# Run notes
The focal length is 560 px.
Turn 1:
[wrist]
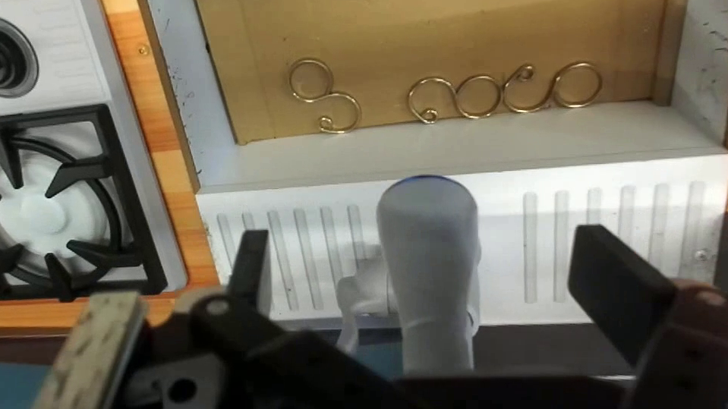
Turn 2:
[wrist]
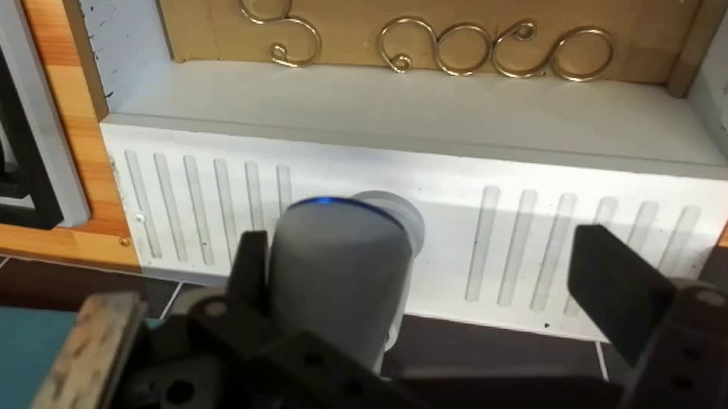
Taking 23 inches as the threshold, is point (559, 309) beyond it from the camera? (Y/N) N
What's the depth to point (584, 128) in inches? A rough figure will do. 10 inches
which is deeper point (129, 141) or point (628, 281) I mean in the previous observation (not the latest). point (129, 141)
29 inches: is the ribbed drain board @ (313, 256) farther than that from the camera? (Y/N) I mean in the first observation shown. N
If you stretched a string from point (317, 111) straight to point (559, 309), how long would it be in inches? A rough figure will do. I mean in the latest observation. 6 inches
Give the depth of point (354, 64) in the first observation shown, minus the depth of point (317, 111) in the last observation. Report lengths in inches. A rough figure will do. 4 inches
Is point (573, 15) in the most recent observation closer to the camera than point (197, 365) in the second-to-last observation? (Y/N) N
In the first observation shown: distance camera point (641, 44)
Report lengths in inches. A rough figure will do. 14 inches
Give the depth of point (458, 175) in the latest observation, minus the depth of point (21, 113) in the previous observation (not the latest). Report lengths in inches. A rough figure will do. -5 inches
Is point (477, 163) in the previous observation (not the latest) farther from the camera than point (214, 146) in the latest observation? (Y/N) Y
